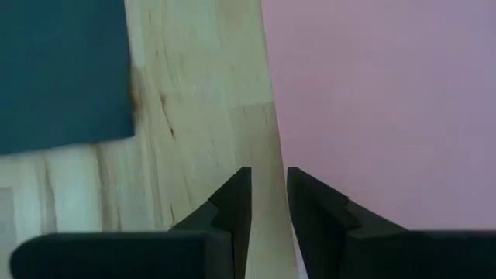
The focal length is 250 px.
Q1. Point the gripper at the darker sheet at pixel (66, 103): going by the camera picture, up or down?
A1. up

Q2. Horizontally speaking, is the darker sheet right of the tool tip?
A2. No.

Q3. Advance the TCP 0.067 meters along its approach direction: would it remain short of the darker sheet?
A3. No.

